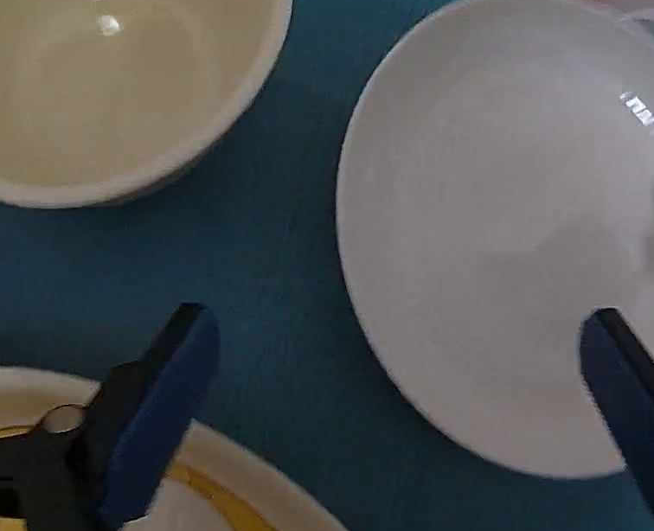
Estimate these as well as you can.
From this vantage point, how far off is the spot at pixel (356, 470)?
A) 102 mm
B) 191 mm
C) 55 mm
B)

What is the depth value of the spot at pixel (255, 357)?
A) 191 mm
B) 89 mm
A)

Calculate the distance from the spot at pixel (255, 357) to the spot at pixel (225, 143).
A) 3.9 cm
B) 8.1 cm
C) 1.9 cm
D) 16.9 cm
B)

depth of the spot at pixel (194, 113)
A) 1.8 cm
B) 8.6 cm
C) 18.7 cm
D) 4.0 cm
C)

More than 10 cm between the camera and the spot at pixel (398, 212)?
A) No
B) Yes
B)

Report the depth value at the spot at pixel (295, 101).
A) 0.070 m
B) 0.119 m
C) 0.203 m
C)

